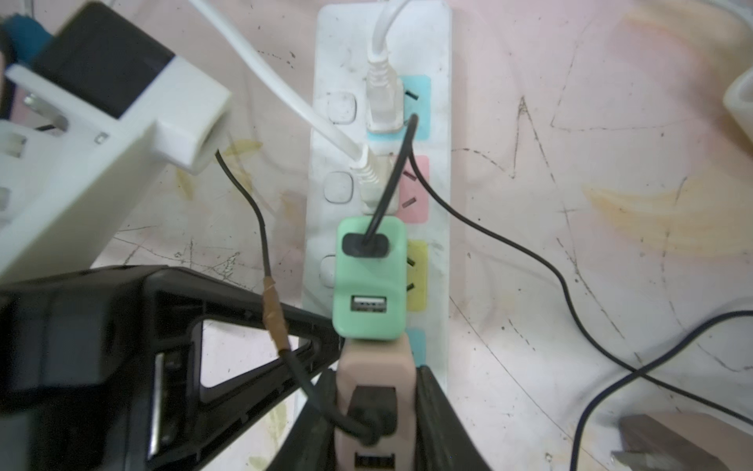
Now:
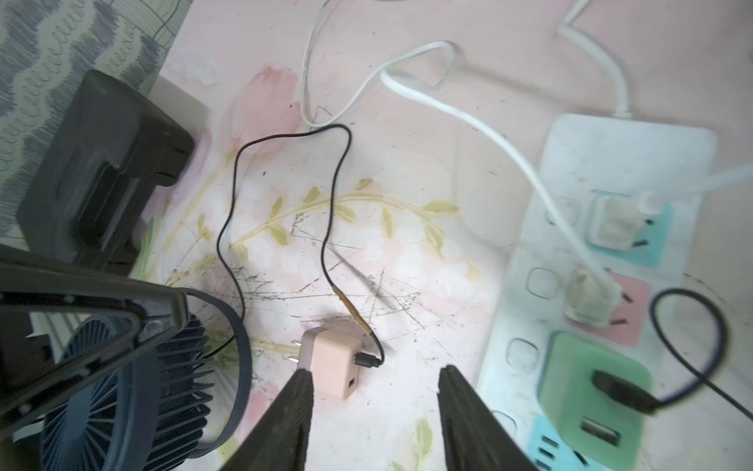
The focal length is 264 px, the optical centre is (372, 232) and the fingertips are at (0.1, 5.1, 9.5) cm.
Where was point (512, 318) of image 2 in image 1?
[317, 236]
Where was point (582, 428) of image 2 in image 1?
[355, 310]
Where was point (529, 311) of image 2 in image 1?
[332, 222]
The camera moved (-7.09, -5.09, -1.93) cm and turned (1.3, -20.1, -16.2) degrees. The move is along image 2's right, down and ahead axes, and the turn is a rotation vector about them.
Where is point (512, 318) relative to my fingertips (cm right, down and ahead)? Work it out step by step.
Match in image 1: (317, 236)
Lens distortion: small
With the camera's turn undone = (317, 236) rotated by (-1.3, 20.1, 16.2) degrees = (410, 240)
Shift in x = 410 - 512 = -102 px
Pixels from centre = 410 - 372 = 38 px
Depth = (focal length * move right - pixels from centre * move ahead) / shift = (264 * (-7.09) - 38 * (-1.93)) / (-102) = (-1871.76 - (-73.34)) / (-102) = -1798.42 / (-102) = 17.6 cm
Right of the camera: about 9.3 cm
Down from the camera: about 5.4 cm
Offset = (right, down, depth) - fingertips = (9.3, 5.4, 17.6) - (0.1, 5.1, 9.5) = (9.2, 0.3, 8.1) cm
If I closed now, would that point be between the fingertips? no
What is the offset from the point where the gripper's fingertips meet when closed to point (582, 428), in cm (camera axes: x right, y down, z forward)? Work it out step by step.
Match in image 1: (355, 310)
Lens distortion: small
With the camera's turn undone = (355, 310) rotated by (-1.3, 20.1, 16.2) degrees = (425, 324)
Shift in x = 425 - 582 = -157 px
Pixels from centre = 425 - 372 = 53 px
Depth = (focal length * move right - pixels from centre * move ahead) / shift = (264 * (-7.09) - 53 * (-1.93)) / (-157) = (-1871.76 - (-102.29)) / (-157) = -1769.47 / (-157) = 11.3 cm
Right of the camera: about 9.0 cm
Down from the camera: about 7.9 cm
Offset = (right, down, depth) - fingertips = (9.0, 7.9, 11.3) - (0.1, 5.1, 9.5) = (8.9, 2.8, 1.8) cm
If I closed now, would that point be between the fingertips? no
